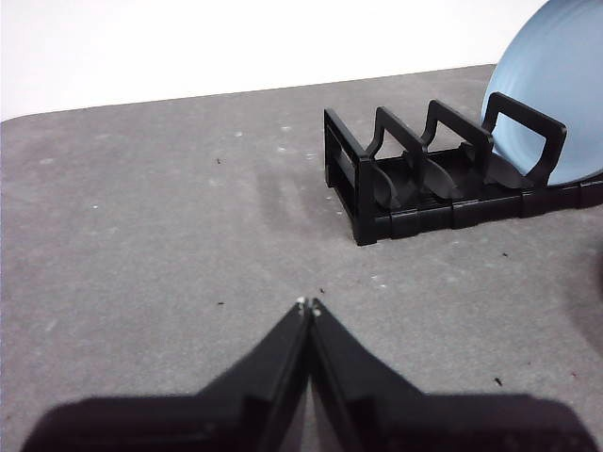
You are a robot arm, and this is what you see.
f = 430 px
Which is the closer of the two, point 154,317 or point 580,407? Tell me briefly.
Should be point 580,407.
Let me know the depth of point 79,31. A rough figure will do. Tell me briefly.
Close to 0.66 m.
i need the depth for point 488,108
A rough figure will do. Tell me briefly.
About 0.43 m.
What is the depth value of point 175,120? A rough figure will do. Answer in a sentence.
It's roughly 0.64 m from the lens.
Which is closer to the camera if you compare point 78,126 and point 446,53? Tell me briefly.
point 78,126
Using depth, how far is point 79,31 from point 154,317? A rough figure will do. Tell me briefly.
About 0.57 m apart.
